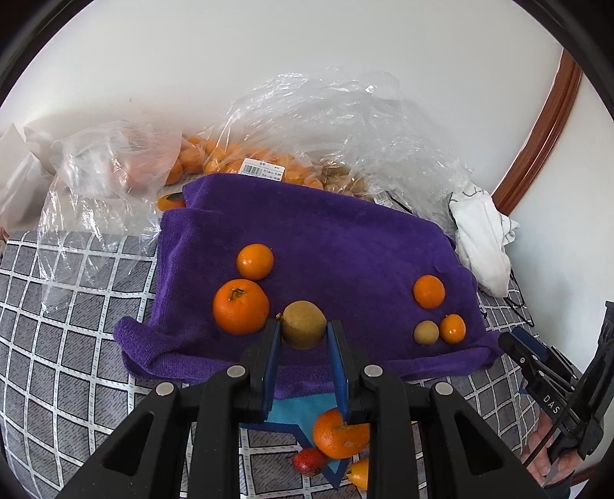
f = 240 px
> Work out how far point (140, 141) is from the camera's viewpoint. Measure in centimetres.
Approximately 20.5 cm
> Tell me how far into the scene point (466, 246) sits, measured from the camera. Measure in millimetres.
Approximately 329 mm
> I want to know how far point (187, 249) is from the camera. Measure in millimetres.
Approximately 172 mm
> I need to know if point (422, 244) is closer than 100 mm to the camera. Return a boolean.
False
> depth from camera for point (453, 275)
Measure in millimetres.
Approximately 274 mm
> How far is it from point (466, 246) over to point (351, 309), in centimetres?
Approximately 26.4 cm
